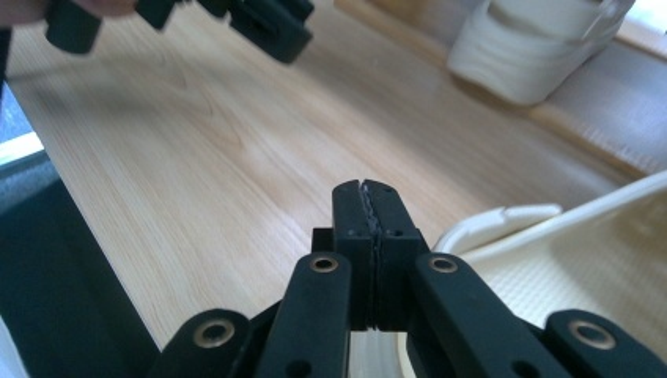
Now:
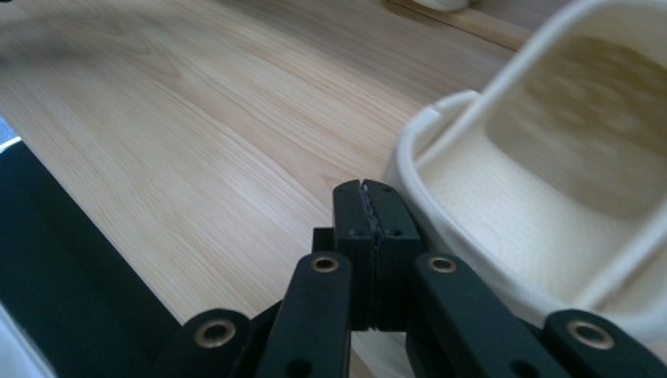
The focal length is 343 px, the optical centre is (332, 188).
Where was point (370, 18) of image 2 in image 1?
[441, 98]
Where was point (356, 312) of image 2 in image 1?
on the gripper
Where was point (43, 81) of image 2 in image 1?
[104, 136]
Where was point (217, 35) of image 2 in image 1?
[283, 100]
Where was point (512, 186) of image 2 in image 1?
hidden
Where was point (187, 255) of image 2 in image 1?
out of view
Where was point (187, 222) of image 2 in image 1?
hidden
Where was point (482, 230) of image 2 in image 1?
out of view
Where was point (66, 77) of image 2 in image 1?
[127, 134]
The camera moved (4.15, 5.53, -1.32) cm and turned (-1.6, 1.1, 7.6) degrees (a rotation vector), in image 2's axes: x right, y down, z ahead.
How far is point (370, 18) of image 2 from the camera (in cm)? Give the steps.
In image 1: (441, 98)
Lens distortion: small
Without the rotation = (441, 98) rotated by (1.6, -1.1, -7.6) degrees = (421, 75)
Shift in y = 75 - 18 = 57 px
Pixels from centre = 75 - 188 = -113 px
Depth = (focal length * move down - pixels from centre * move ahead) / shift = (343 * 5.53 - (-113) * (-1.32)) / 57 = (1896.79 - 149.16) / 57 = 1747.63 / 57 = 30.7 cm
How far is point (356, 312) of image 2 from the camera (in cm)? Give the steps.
In image 1: it moves with the camera, so can't triangulate
Estimated depth ≈ 7.9 cm
